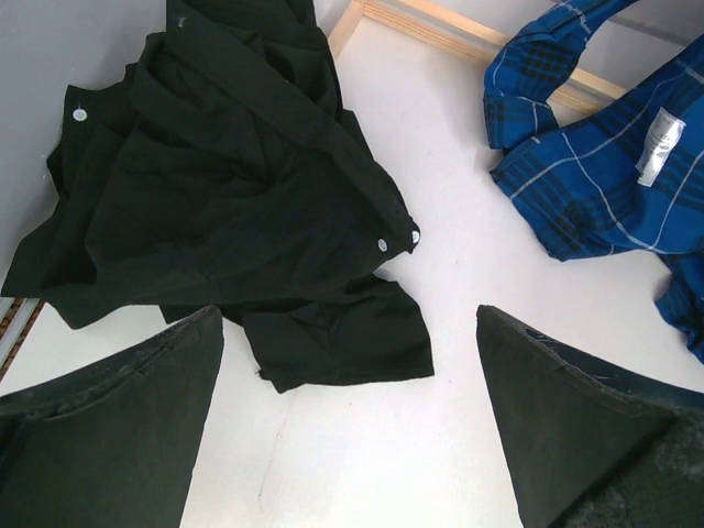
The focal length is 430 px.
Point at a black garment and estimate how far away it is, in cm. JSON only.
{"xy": [218, 180], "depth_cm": 33.2}
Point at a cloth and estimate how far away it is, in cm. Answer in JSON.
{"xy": [609, 184], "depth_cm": 39.8}
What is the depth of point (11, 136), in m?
0.350
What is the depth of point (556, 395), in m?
0.092
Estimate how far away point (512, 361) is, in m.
0.117
